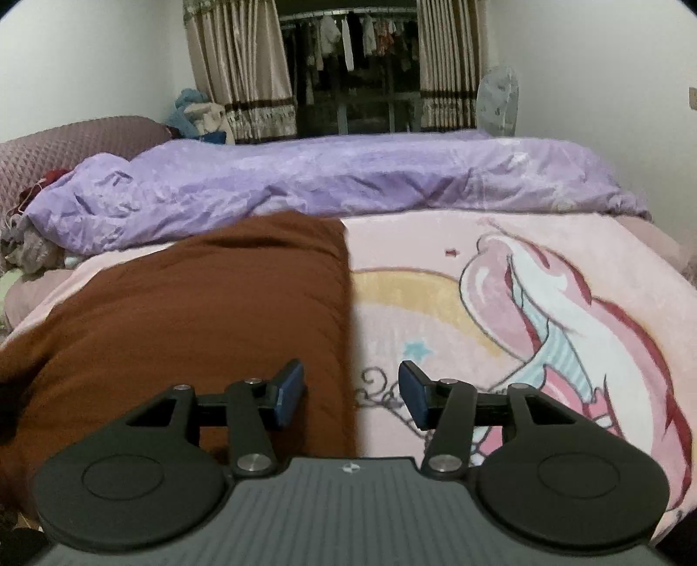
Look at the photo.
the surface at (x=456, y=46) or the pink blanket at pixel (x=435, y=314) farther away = surface at (x=456, y=46)
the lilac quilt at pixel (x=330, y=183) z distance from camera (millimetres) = 688
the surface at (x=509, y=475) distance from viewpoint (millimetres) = 49
